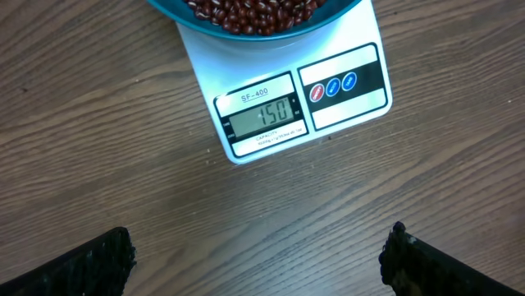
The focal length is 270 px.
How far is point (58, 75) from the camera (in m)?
0.232
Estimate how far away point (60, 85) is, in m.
0.233
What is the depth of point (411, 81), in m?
0.245
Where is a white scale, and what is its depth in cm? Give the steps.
Location: (292, 89)
Edges: (203, 96), (380, 37)
Size in the image = sqrt((380 - 203)^2 + (96 - 37)^2) = 187 px
Real size ≈ 15.3 cm
Distance from the camera = focal length * real size / size in the image = 270 * 15.3 / 187 = 22.1 cm
